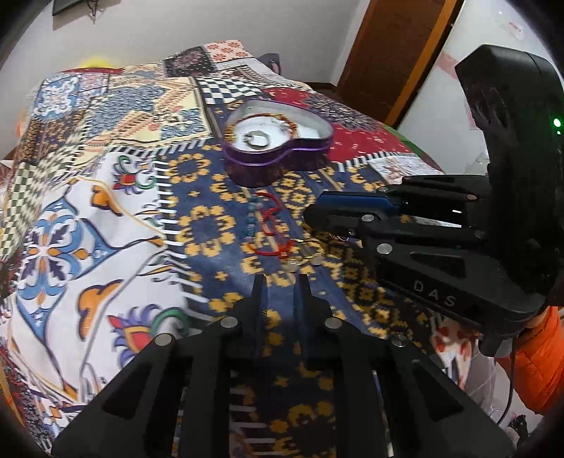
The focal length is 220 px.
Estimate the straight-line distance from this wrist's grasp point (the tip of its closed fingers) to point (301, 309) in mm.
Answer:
43

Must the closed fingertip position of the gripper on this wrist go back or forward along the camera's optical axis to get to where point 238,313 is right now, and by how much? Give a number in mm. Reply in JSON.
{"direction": "back", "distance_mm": 47}

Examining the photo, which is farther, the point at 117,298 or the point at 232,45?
the point at 232,45

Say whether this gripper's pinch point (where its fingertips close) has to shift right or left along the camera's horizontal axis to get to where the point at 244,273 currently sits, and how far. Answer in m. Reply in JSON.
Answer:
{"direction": "left", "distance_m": 0.023}

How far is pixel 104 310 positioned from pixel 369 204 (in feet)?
0.524

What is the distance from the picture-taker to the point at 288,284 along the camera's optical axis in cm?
12.9

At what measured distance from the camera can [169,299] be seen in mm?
92

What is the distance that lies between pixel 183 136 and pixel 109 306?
0.183m

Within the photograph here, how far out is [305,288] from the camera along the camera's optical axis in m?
0.103

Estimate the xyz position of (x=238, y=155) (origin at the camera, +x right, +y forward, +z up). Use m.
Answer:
(-0.032, 0.149, 0.052)

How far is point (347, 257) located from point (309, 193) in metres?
0.060

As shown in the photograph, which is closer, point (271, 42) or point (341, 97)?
point (271, 42)

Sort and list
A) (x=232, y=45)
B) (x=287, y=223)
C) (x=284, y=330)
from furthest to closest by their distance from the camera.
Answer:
(x=232, y=45), (x=287, y=223), (x=284, y=330)

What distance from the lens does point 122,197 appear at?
135mm

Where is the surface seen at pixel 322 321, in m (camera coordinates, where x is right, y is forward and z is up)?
(0.016, 0.079, -0.037)

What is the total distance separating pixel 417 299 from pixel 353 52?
2198 millimetres

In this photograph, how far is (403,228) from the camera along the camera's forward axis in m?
0.092

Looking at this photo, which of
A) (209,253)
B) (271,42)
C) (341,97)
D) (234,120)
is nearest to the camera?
(209,253)

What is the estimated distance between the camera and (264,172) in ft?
0.528

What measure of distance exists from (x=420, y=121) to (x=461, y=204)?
1127 millimetres

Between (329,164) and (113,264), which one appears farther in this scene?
(329,164)

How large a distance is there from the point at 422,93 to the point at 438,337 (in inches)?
46.80

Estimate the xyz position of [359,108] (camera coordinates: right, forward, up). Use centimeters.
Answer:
(70.9, 169.8, 109.7)

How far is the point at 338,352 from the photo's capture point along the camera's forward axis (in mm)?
63

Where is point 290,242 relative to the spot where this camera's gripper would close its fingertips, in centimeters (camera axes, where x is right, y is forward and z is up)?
(0.6, 1.6, 2.4)

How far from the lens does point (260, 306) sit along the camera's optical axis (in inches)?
3.55

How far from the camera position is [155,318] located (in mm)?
82
